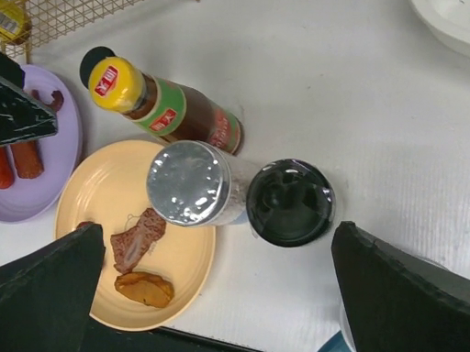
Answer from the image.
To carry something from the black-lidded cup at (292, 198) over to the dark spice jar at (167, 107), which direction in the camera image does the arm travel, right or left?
left
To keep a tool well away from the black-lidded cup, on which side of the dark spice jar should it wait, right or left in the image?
left
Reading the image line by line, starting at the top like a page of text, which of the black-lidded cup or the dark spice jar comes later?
the black-lidded cup
